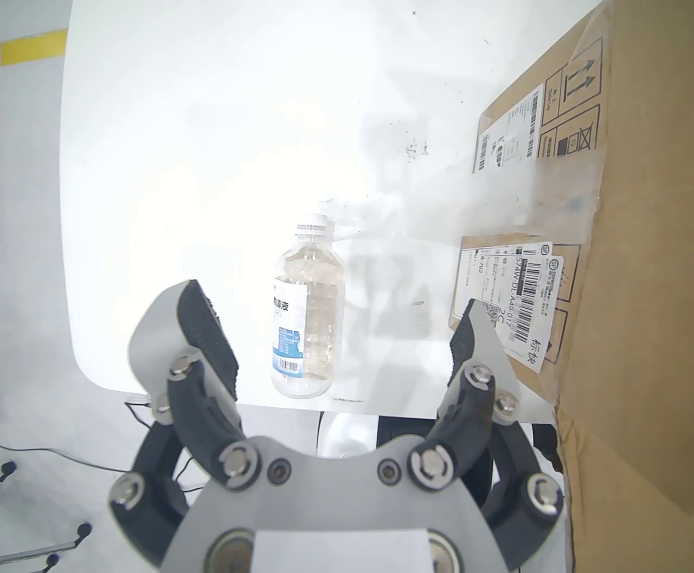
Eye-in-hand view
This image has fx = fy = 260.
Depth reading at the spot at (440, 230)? I'd estimate 28.8 cm.
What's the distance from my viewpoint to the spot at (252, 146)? Roughly 27.6 cm from the viewpoint.
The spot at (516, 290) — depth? Around 18.9 cm.
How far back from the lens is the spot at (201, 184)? 28.3 cm or so.
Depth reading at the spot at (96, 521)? 108.7 cm, roughly.
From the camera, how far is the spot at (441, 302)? Estimated at 30.1 cm.
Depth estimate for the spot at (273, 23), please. That's 25.3 cm.
